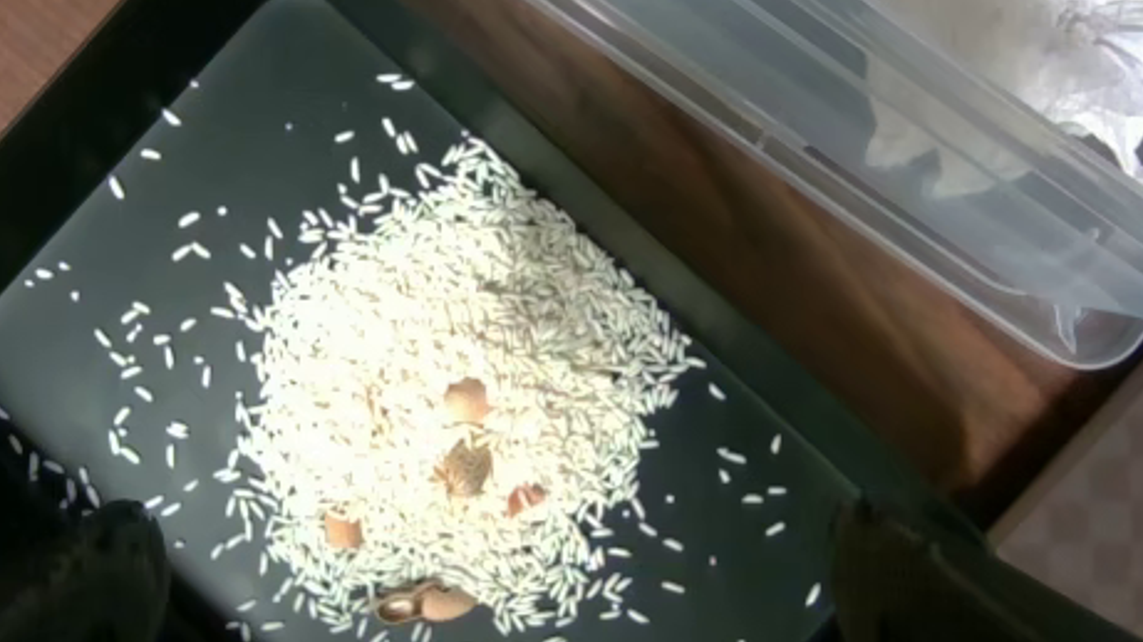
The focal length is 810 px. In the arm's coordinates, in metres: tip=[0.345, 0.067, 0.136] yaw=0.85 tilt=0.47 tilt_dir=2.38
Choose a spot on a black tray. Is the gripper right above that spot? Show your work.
Black tray: at (261, 18)
Spot straight below the gripper: (475, 378)
Offset right in the picture: about -0.065 m
Offset up in the picture: about 0.106 m
Picture right, in the arm's axes = (cos(yaw), sin(yaw)) = (cos(0.85), sin(0.85)) = (0.660, 0.751)
Picture up, in the arm's axes = (-sin(yaw), cos(yaw)) = (-0.751, 0.660)
Move = offset right * picture right + offset up * picture up = -0.065 * (0.660, 0.751) + 0.106 * (-0.751, 0.660) = (-0.123, 0.021) m
Goal = tip + move = (0.345, 0.067) + (-0.123, 0.021) = (0.222, 0.088) m
Distance to move = sqrt((-0.123)^2 + 0.021^2) = 0.125 m
Lined up (within 0.02 m)? 0.125 >= 0.02, so no
